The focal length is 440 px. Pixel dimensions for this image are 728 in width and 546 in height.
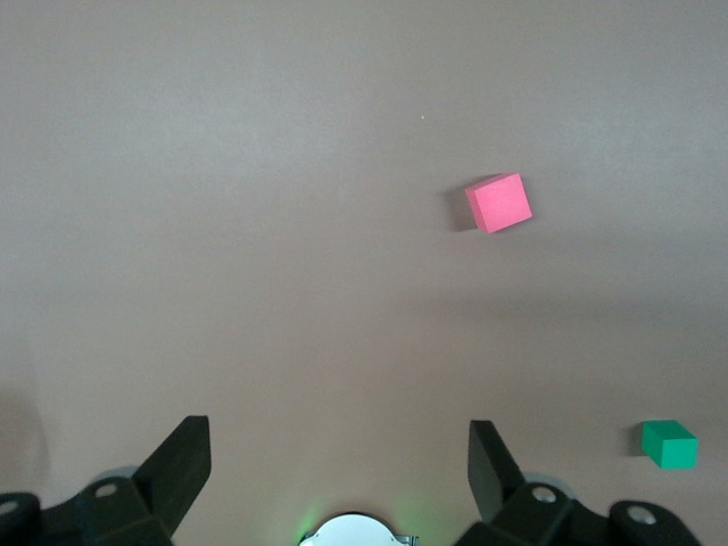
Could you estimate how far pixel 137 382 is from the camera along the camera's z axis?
69.7 centimetres

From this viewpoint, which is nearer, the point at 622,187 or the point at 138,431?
the point at 622,187

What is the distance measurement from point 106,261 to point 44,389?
0.819ft

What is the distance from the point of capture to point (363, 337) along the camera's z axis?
0.668 metres

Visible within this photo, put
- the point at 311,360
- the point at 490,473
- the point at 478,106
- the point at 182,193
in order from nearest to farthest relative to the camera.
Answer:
the point at 490,473 < the point at 478,106 < the point at 182,193 < the point at 311,360

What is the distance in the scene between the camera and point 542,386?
67.7cm

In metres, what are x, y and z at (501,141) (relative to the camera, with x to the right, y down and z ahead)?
(0.182, -0.185, 0.598)

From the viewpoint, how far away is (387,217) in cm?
62.6

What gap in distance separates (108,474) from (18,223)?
43.1 cm

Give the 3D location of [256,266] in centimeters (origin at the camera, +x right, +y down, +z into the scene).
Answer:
(-16.3, -1.6, 64.8)

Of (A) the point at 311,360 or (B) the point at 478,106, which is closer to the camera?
(B) the point at 478,106

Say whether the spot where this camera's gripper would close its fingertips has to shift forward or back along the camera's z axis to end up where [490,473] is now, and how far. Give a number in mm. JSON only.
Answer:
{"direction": "back", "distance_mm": 40}

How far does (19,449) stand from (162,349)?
1.049 feet

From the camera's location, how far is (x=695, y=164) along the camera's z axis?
0.596 m

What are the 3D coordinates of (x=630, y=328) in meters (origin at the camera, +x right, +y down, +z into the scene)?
(0.392, 0.075, 0.652)

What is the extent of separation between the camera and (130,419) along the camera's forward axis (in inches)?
28.06

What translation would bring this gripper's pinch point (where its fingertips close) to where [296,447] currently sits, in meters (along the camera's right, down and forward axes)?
(-0.105, 0.214, 0.550)

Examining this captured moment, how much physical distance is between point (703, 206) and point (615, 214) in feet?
0.393

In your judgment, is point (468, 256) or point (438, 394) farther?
point (438, 394)

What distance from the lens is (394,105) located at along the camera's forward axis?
59.2 cm

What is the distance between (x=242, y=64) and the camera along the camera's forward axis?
1.920 ft

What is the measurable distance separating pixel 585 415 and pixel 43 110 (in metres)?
0.912

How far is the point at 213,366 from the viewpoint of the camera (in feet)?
2.254

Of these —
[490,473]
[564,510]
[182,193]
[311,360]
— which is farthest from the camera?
[311,360]

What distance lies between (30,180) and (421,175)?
0.561m

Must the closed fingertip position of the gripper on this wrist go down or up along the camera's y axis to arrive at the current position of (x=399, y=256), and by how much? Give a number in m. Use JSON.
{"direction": "up", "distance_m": 0.093}

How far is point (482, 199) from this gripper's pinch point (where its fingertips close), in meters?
0.453
